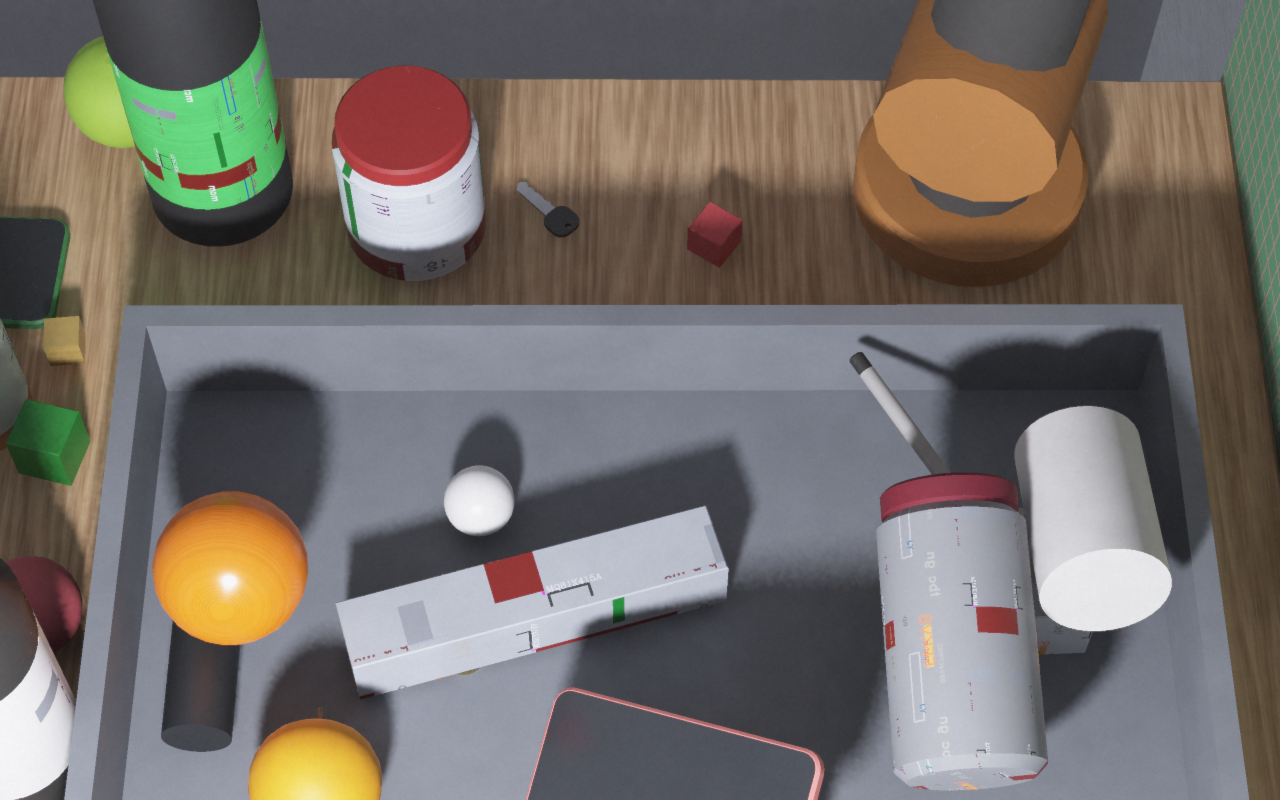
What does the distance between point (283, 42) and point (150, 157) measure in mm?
427

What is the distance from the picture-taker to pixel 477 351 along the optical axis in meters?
1.425

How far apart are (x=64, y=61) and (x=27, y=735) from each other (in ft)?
2.547

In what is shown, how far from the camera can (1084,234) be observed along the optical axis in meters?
1.523

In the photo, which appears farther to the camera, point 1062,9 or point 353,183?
point 353,183

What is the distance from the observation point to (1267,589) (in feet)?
4.597

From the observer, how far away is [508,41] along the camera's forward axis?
6.101 feet

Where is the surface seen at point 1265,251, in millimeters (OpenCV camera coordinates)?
(374, -89, 1483)

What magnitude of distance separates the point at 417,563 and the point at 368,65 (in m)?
0.597

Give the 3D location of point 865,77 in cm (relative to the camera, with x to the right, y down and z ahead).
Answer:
(17.2, -24.6, 189.6)

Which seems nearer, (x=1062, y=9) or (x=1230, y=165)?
(x=1062, y=9)

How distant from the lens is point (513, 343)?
1.417 metres

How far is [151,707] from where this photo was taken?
1.360 metres

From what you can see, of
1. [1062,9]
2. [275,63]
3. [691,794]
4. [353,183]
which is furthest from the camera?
[275,63]

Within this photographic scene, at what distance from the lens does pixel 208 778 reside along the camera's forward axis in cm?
133.9

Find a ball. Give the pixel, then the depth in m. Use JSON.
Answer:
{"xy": [479, 500], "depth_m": 1.383}

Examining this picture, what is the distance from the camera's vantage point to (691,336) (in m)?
1.411

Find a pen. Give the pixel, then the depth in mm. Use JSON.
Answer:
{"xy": [898, 414], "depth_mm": 1380}

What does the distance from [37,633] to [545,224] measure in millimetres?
445
